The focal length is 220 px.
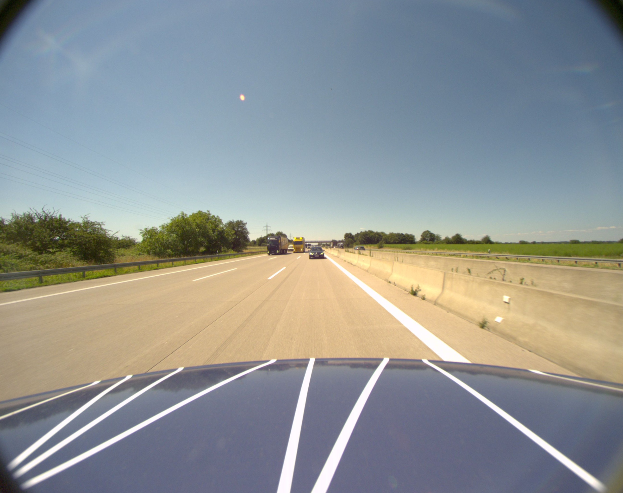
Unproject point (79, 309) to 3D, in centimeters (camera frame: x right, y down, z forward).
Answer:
(-699, 180, 655)

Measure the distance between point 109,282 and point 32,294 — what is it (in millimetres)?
2796

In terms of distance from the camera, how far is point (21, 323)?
5323mm

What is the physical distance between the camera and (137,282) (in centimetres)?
1140

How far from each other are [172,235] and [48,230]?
15607 millimetres

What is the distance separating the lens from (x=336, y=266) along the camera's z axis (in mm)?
17212

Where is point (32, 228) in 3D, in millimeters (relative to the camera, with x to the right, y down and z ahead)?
(-25944, -1861, 20220)

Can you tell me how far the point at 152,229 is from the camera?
32.4 meters

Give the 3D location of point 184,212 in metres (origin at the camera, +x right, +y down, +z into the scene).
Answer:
(-21.02, -5.98, 35.88)

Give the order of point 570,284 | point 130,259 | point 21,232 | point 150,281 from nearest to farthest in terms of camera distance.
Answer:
point 570,284 < point 150,281 < point 21,232 < point 130,259

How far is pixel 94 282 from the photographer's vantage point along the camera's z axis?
1216 centimetres

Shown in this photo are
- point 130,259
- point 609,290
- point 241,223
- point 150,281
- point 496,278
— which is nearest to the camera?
point 609,290

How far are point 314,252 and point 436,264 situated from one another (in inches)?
800

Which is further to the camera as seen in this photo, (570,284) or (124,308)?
(124,308)

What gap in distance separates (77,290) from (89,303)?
3975mm

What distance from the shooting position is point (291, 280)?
1071 cm

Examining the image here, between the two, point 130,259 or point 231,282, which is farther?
point 130,259

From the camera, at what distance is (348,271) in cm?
1342

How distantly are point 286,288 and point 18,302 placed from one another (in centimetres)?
924

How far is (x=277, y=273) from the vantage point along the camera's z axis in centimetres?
1345

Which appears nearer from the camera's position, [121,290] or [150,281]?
[121,290]

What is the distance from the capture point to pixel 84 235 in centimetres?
2140

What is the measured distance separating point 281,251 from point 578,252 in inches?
1942
